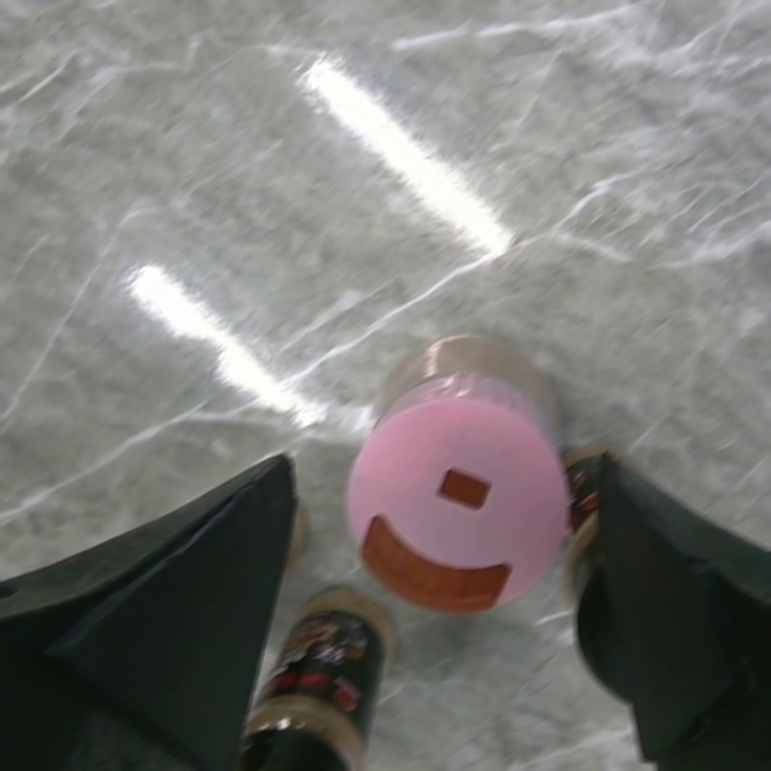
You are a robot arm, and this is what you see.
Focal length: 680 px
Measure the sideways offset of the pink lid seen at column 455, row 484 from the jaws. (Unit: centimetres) 0.4 cm to the right.
